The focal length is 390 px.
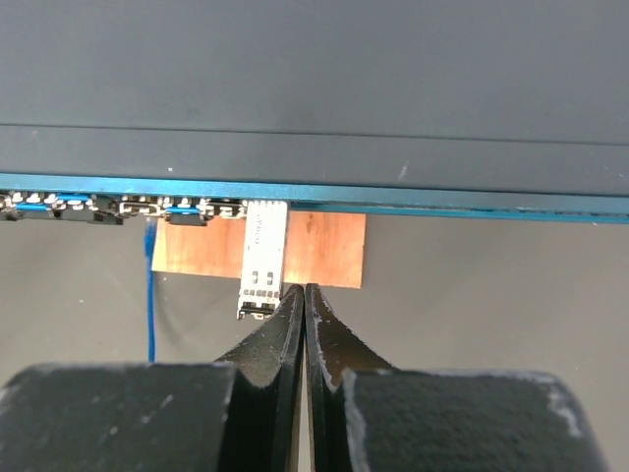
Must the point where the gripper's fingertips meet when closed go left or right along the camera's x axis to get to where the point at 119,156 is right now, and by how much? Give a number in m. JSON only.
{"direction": "left", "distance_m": 0.059}

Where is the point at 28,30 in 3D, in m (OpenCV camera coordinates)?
(-0.094, -0.068, 0.125)

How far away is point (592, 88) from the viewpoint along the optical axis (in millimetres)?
118

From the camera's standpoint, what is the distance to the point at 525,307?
1.350ft

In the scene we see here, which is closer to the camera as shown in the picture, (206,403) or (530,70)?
(206,403)

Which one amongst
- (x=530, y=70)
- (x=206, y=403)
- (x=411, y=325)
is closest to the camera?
(x=206, y=403)

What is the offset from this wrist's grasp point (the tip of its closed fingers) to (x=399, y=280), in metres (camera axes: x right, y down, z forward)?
(0.095, 0.024, 0.265)

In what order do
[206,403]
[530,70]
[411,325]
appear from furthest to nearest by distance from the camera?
[411,325], [530,70], [206,403]

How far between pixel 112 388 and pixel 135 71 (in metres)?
0.12

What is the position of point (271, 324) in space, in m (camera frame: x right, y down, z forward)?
(-0.011, 0.023, 0.104)

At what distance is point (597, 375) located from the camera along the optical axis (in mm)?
403

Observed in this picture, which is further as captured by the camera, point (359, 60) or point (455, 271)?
point (455, 271)

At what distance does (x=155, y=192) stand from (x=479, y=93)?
10.6 cm

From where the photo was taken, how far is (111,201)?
13.7cm

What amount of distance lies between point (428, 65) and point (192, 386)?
0.393 ft

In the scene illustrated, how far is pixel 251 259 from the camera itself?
0.13 m

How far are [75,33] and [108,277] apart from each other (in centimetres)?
34.2

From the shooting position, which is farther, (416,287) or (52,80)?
(416,287)

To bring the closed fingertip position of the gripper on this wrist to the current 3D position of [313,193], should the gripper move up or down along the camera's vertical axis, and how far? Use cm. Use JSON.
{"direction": "up", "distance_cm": 3.4}

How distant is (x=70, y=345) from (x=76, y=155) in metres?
0.37

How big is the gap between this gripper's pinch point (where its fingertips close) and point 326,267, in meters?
0.26

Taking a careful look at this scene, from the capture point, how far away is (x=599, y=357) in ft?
1.33

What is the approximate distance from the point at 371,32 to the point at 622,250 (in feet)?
1.46

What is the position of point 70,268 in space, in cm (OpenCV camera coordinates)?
(-26.6, 3.2, 41.6)

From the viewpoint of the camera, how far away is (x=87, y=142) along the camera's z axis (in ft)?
0.40

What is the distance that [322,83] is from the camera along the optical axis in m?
0.12

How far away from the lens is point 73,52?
0.12 meters
